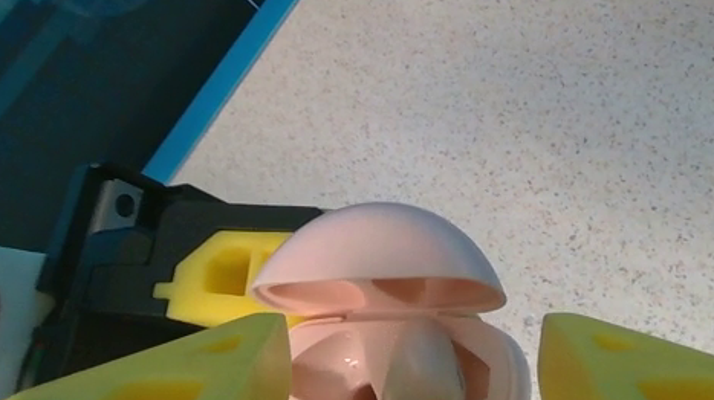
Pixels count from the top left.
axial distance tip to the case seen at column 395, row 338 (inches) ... 0.4
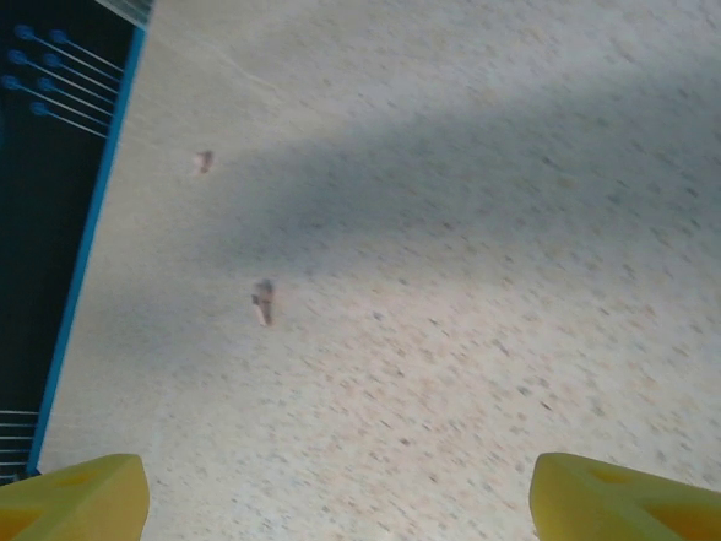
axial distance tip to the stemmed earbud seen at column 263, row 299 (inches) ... 10.4
